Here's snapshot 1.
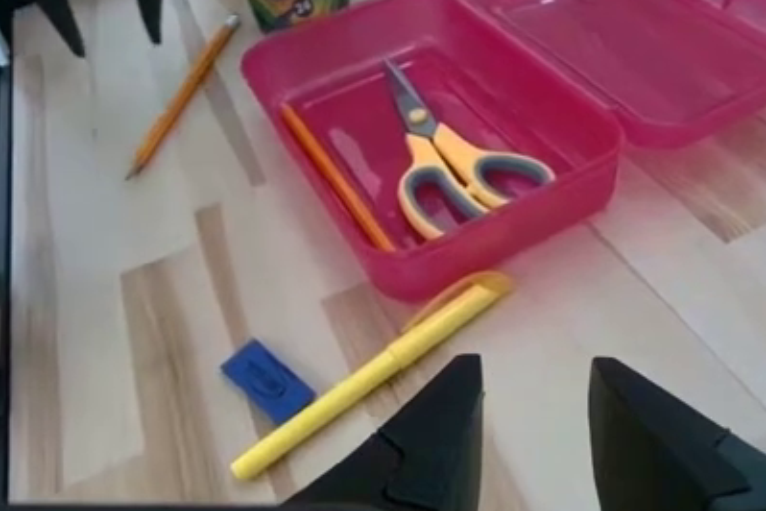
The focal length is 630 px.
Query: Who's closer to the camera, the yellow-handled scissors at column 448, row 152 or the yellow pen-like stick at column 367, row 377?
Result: The yellow pen-like stick.
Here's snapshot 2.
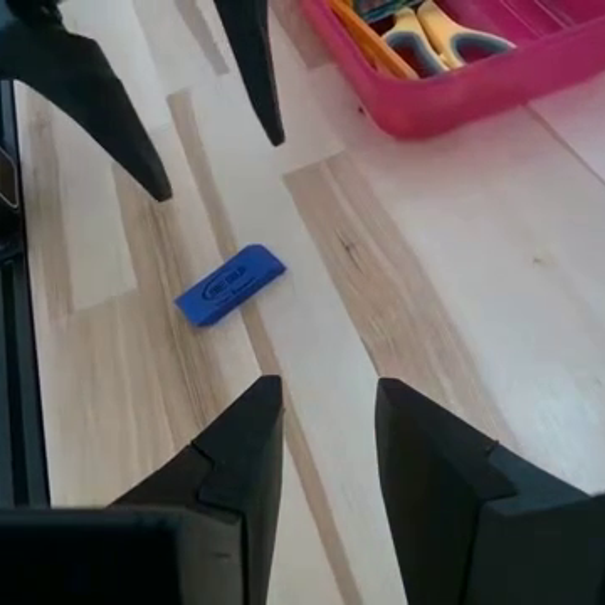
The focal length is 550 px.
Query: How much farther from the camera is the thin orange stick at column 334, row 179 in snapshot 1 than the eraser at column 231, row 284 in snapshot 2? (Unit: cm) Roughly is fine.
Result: 8 centimeters.
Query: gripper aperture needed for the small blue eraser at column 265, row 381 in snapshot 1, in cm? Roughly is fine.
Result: 2 centimeters.
